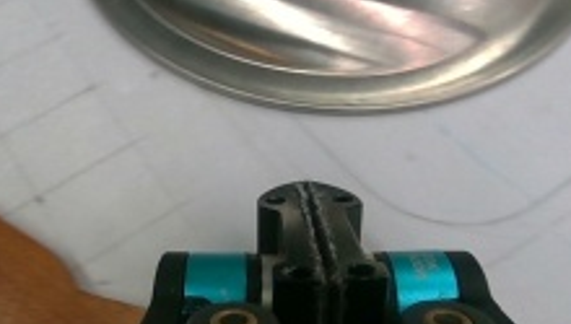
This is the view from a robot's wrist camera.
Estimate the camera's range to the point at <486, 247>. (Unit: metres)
Maybe 0.115 m.

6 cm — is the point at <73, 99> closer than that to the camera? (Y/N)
N.

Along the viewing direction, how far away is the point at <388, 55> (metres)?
0.135 m or so.

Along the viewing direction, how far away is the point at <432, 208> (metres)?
0.120 m or so.

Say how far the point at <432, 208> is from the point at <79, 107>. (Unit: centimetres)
Somewhere around 8.3 cm.

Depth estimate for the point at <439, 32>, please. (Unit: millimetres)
Looks like 138 mm.

